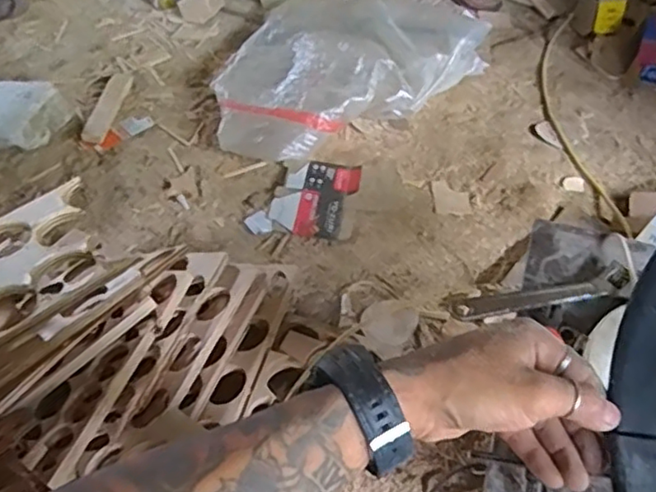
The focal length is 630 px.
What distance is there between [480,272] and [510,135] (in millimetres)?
421

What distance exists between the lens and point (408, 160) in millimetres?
1385

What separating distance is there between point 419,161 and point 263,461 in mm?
1150

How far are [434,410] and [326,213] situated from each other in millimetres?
940

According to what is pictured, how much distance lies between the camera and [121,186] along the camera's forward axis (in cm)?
131.2

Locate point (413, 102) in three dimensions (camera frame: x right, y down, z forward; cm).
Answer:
(19.2, -32.0, 141.7)

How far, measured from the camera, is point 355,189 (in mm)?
1301

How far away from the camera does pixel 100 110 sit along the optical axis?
148.7 centimetres

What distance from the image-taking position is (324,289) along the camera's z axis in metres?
1.101

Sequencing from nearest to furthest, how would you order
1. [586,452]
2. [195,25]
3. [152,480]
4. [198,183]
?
[152,480]
[586,452]
[198,183]
[195,25]

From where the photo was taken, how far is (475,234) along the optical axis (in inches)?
47.41

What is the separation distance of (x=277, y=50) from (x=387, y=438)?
1349 mm

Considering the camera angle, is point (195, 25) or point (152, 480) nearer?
point (152, 480)

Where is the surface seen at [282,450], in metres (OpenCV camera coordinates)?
(-0.022, 0.099, 0.297)

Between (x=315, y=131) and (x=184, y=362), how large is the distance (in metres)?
0.601

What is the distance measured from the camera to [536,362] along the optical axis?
0.342 metres

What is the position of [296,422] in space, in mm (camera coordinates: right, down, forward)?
(-16, 87, 306)

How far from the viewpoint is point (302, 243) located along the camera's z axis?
1194mm

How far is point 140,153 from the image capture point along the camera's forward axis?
4.561 feet

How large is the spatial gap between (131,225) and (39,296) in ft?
2.228

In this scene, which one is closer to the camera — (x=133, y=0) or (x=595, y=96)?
(x=595, y=96)

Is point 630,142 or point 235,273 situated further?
point 630,142

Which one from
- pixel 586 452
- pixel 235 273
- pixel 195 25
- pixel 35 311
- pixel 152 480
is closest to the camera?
pixel 152 480
